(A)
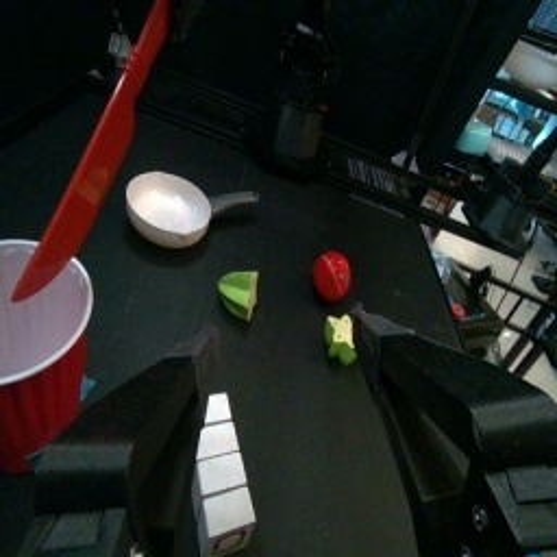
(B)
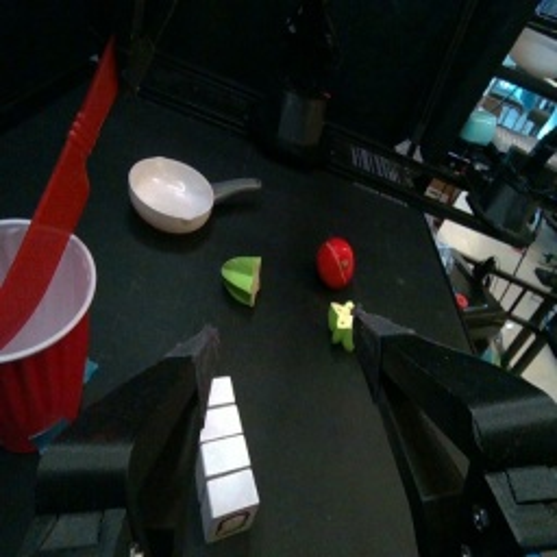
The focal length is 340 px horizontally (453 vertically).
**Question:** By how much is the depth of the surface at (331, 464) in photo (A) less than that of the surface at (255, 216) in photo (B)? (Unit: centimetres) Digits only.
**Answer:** 20.8

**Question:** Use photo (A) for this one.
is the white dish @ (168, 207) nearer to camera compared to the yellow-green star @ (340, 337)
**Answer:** no

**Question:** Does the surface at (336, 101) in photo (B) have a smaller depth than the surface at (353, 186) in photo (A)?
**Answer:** no

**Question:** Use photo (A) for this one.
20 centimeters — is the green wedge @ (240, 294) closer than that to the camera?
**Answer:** no

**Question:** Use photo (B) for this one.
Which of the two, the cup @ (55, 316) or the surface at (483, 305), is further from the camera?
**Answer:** surface at (483, 305)

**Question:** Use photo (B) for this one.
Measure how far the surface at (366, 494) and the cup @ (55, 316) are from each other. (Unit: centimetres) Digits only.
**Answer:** 31.7

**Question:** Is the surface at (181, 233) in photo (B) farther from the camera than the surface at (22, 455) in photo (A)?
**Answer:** yes

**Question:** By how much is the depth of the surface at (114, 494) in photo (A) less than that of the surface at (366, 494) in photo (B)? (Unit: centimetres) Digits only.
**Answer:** 27.6

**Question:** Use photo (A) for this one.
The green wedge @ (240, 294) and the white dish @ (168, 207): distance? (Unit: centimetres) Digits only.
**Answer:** 19.3

